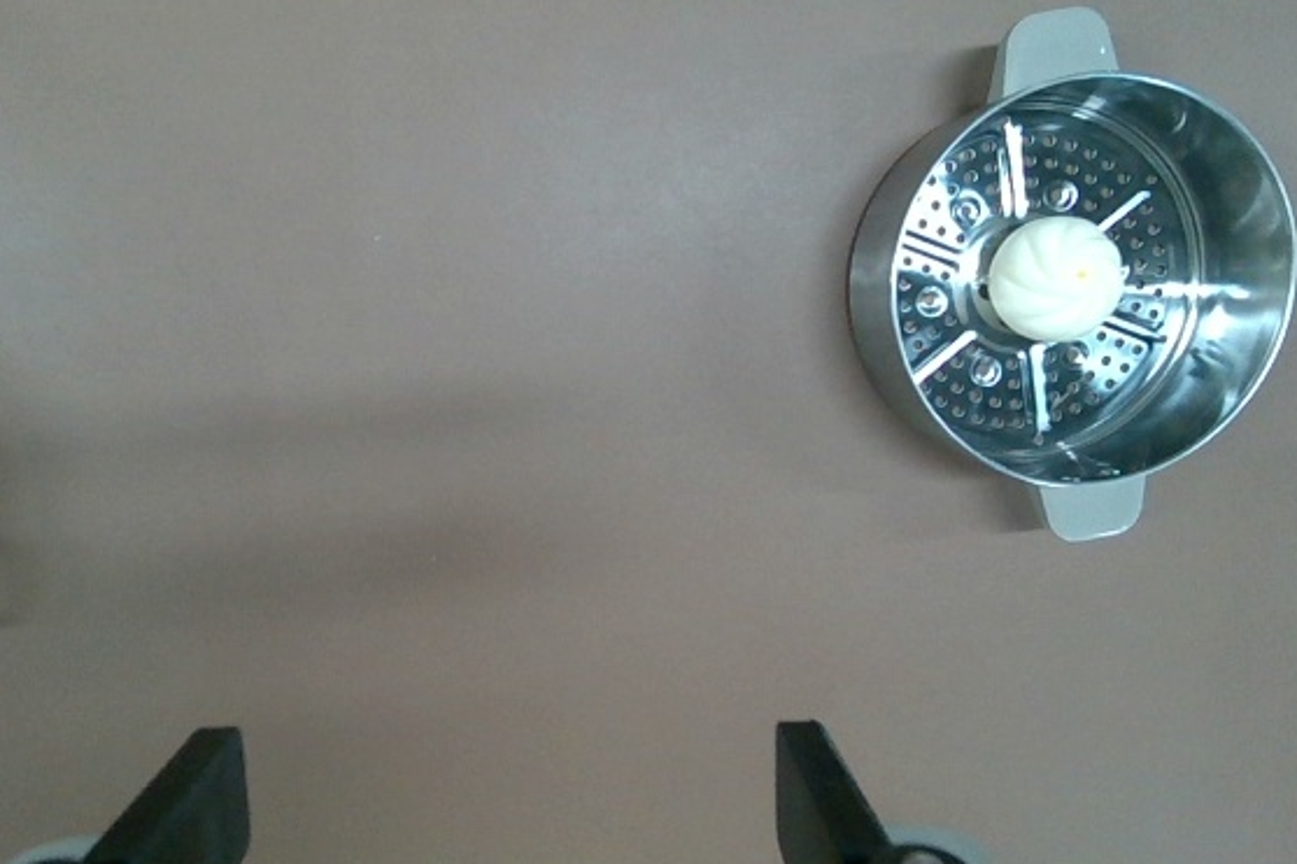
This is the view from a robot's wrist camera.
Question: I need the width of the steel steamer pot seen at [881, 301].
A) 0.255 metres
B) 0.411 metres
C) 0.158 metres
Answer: A

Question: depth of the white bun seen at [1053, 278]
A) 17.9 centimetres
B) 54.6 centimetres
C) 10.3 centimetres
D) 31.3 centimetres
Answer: B

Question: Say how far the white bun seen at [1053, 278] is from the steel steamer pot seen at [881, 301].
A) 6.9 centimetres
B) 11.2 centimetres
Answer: B

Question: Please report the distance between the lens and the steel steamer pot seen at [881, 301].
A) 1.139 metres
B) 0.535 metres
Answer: B

